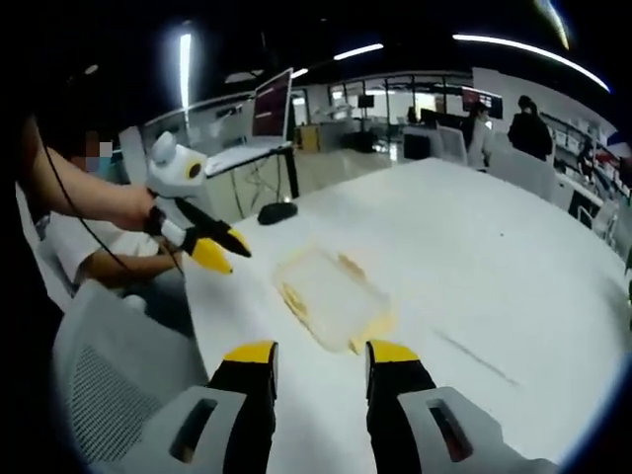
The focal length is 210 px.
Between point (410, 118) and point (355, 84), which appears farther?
point (355, 84)

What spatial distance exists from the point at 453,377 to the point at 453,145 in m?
2.162

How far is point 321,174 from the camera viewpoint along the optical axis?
3.250 metres

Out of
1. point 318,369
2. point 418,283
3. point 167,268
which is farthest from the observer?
point 167,268

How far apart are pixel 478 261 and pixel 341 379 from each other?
309 millimetres

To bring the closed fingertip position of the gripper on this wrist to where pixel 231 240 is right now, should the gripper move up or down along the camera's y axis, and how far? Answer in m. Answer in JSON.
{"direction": "up", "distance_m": 0.058}

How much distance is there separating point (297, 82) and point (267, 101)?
533.2cm

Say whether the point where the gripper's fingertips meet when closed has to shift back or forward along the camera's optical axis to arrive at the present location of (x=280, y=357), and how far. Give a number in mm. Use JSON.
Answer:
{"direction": "forward", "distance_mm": 87}

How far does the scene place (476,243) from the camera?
33.9cm

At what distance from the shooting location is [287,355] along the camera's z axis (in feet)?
0.712

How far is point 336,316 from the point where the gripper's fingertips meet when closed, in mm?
136

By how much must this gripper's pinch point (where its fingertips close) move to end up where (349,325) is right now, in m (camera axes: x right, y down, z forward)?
(0.027, 0.048, 0.116)

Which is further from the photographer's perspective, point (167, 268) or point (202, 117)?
point (202, 117)

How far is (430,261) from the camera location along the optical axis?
1.049 ft

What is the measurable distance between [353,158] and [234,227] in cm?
399.9

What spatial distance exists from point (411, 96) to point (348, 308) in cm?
537.4

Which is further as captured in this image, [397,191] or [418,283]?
[397,191]

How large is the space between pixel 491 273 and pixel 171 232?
1.556 ft

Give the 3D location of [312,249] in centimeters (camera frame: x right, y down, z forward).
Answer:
(-1.1, 1.3, 38.2)

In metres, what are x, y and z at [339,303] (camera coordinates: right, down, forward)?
(0.028, 0.083, 0.274)

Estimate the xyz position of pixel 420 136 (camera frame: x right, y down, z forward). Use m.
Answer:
(1.926, -1.996, 3.270)

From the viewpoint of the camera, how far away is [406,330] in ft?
0.736

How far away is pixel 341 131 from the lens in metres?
4.385

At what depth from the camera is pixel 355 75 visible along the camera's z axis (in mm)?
4052

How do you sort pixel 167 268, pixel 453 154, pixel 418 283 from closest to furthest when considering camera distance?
pixel 418 283 → pixel 167 268 → pixel 453 154

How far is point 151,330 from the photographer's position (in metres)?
0.198

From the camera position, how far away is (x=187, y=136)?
3835 mm
